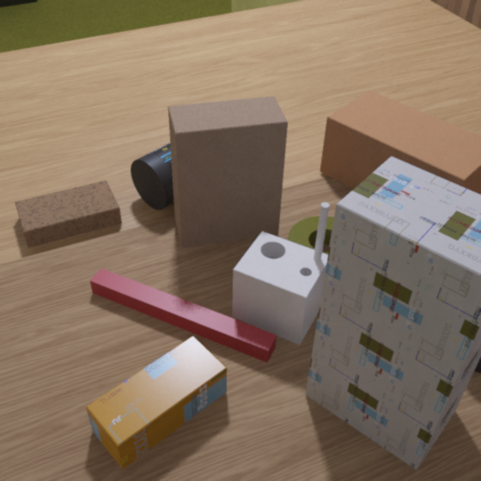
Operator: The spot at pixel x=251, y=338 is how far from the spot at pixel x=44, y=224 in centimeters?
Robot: 23 cm
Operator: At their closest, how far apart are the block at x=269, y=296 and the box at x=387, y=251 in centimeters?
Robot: 3 cm
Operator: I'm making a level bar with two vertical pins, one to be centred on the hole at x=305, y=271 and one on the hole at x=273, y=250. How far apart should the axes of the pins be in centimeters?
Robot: 3 cm
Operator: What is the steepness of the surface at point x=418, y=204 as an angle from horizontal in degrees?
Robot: 0°
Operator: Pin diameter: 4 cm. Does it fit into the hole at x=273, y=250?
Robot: No
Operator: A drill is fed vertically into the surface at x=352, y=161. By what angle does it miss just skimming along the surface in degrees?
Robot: 0°
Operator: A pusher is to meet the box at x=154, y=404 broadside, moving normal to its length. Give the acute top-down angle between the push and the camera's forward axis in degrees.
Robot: 42°
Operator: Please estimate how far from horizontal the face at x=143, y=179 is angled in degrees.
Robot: 90°
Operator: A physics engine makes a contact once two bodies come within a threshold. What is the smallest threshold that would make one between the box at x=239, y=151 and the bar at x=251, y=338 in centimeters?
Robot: 7 cm
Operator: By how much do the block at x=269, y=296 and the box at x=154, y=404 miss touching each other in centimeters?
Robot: 5 cm
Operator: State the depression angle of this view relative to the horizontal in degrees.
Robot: 43°
